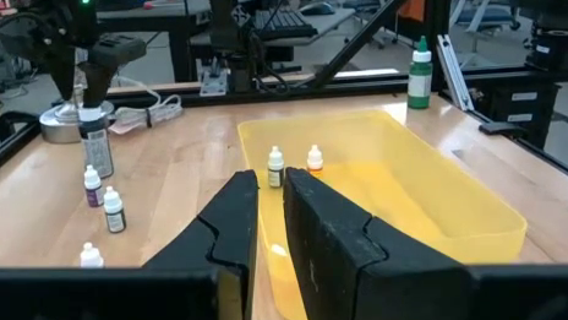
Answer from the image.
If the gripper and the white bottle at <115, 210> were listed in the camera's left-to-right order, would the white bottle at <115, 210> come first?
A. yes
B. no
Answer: A
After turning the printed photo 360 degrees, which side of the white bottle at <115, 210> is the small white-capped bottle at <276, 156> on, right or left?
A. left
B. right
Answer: B
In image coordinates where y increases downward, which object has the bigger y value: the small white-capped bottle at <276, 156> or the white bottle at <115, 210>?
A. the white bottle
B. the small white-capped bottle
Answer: A
